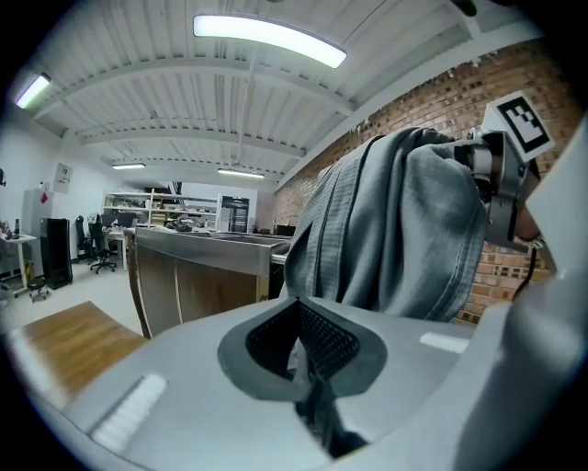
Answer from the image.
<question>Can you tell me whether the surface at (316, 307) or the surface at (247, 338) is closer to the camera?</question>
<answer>surface at (247, 338)</answer>
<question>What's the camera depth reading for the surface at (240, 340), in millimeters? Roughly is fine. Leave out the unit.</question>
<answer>50</answer>
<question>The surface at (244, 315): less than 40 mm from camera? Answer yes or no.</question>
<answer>No.</answer>
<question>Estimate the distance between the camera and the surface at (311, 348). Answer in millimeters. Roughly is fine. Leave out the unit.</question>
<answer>83</answer>
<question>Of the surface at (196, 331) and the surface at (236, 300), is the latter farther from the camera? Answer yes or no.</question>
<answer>Yes.</answer>
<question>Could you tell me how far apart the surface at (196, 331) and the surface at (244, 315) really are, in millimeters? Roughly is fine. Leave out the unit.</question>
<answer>29</answer>
